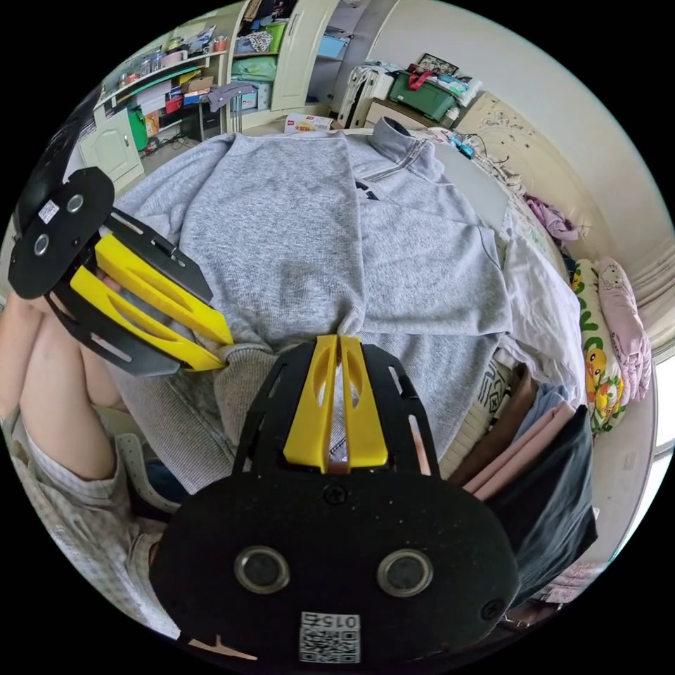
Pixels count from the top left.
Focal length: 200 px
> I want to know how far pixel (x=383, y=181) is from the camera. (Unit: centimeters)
31.8cm
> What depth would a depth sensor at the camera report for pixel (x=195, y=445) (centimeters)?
13.8cm
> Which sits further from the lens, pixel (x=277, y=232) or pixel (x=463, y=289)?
pixel (x=463, y=289)
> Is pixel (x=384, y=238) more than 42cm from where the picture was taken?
no
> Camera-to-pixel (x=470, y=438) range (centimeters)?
23.5cm
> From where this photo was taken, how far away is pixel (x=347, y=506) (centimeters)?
4.1cm
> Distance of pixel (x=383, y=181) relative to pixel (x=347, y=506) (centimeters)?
46.9cm
